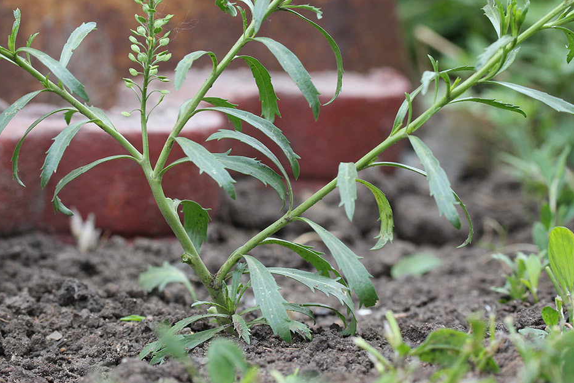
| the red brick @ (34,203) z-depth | 25.3 in. |
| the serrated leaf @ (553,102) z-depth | 16.4 in. |
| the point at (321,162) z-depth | 32.7 in. |
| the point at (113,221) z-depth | 26.2 in. |
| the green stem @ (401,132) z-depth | 16.9 in. |
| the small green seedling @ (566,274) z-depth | 18.1 in. |
